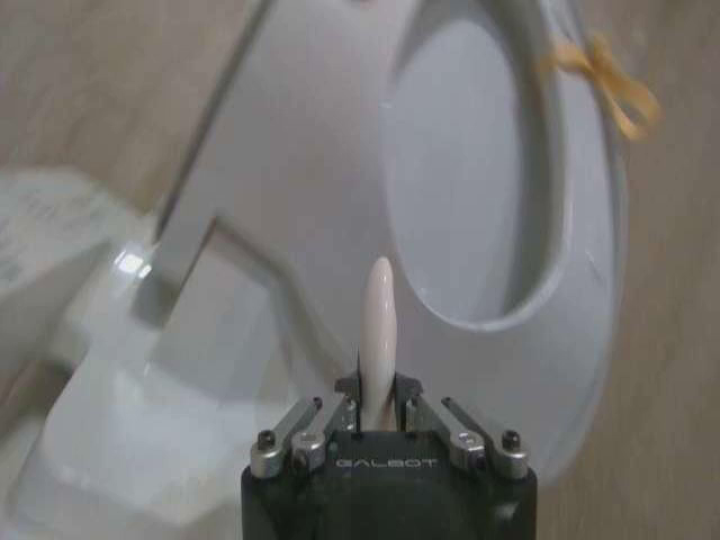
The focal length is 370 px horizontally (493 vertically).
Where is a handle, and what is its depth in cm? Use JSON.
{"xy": [380, 321], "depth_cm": 19.1}
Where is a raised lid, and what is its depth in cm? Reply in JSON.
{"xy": [591, 259], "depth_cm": 35.8}
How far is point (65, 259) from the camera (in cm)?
20.9
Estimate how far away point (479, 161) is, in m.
0.384
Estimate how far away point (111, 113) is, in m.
0.490
